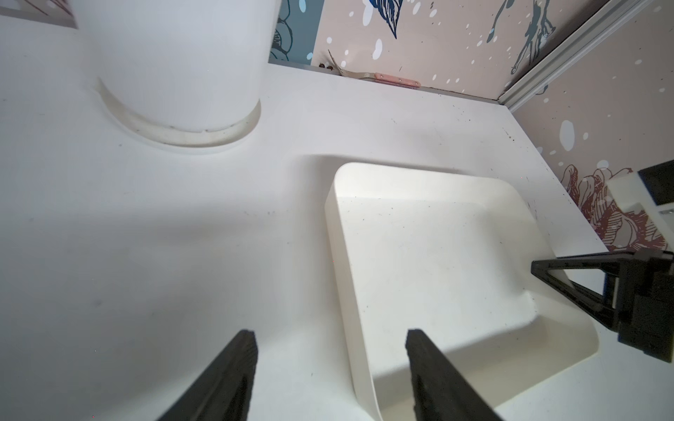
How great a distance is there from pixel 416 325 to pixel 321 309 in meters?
0.089

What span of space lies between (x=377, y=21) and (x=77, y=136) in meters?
0.379

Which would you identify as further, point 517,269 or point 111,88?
point 517,269

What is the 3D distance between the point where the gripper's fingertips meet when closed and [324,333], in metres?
0.090

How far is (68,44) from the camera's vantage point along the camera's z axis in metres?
0.196

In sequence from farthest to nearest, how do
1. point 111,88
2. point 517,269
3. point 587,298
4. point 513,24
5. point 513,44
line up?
point 513,44
point 513,24
point 517,269
point 587,298
point 111,88

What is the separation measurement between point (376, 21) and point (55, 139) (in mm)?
387

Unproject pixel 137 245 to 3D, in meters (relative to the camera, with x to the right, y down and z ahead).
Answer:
(-0.129, 0.025, 0.156)

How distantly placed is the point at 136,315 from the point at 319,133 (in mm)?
218

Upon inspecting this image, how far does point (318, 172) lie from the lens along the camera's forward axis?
0.809ft

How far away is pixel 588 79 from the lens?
0.518 metres

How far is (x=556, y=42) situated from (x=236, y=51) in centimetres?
77.4

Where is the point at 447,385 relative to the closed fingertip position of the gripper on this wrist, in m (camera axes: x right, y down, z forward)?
(0.032, -0.004, -0.030)

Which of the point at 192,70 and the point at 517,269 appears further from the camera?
the point at 517,269

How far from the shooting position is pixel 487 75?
559 millimetres

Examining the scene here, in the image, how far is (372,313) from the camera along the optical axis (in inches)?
7.72

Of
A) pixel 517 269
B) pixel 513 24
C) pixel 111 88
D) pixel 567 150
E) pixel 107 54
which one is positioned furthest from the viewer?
pixel 567 150

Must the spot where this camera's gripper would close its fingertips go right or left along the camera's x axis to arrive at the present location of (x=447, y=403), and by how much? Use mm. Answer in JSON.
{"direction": "right", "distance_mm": 31}

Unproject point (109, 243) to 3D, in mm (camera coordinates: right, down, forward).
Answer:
(-142, 22, 150)

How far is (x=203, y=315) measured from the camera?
0.153 m

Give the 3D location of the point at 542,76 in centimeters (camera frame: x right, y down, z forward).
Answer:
(50.4, -29.1, 56.5)

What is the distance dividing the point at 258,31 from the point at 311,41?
0.227 meters

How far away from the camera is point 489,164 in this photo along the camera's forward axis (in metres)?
0.418

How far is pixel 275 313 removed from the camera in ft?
0.558

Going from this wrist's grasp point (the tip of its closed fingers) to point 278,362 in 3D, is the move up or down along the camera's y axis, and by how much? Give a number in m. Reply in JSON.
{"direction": "down", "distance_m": 0.048}

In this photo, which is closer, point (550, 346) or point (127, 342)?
point (127, 342)

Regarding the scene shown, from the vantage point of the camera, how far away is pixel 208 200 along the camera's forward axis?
187 mm
